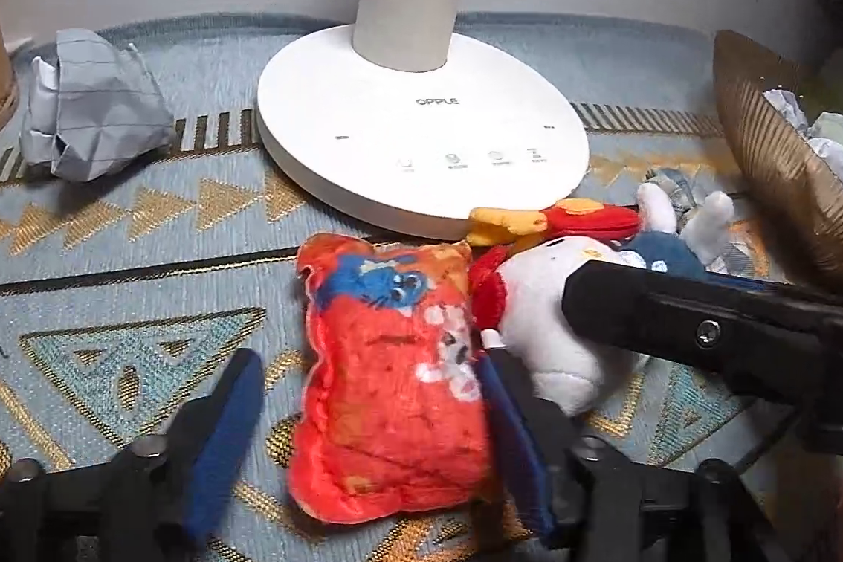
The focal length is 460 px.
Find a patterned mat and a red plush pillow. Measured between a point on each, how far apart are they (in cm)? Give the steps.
Patterned mat: at (1, 279), depth ≈ 12.8 cm
Red plush pillow: at (395, 398), depth ≈ 10.2 cm
Difference in the image plane ≈ 14.3 cm
Depth difference = 12.8 − 10.2 = 2.6 cm
Straight-line distance = √(difference in the image plane² + depth difference²) = √(14.3² + 2.6²) = 14.5 cm
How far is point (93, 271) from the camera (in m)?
0.138
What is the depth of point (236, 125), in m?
0.195
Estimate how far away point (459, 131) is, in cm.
18.3
